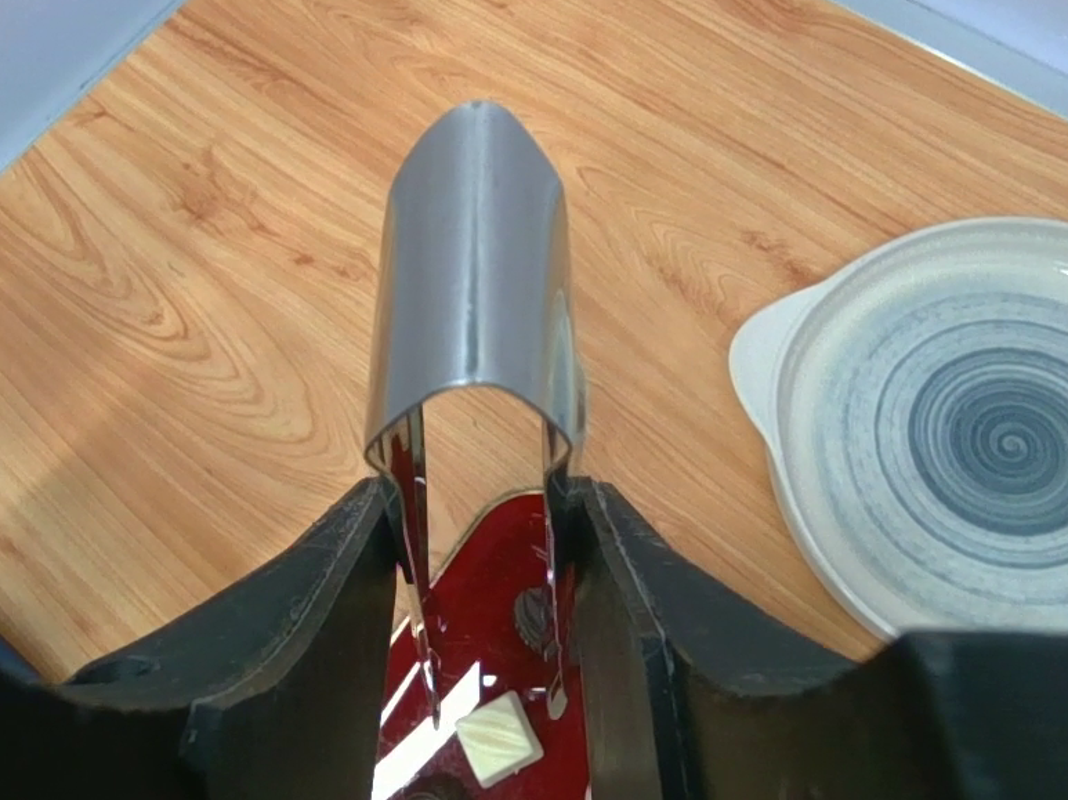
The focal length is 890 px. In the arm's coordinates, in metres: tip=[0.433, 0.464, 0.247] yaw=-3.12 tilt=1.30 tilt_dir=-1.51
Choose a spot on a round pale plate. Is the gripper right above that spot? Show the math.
Round pale plate: at (1053, 462)
Where the gripper would land: (557, 666)
Gap right in the image ≈ 0.194 m
Gap up in the image ≈ 0.070 m
Image right, in the arm's axes = (cos(yaw), sin(yaw)) = (cos(-3.12), sin(-3.12)) = (-1.000, -0.022)
Image up, in the arm's axes = (-sin(yaw), cos(yaw)) = (0.022, -1.000)
Move = gap right × image right + gap up × image up = 0.194 × (-1.000, -0.022) + 0.070 × (0.022, -1.000) = (-0.192, -0.074) m
Target = tip + move = (0.433, 0.464) + (-0.192, -0.074) = (0.241, 0.390) m
Distance to move = √((-0.192)² + (-0.074)²) = 0.206 m
Lined up (within 0.02 m)? 0.206 ≥ 0.02, so no
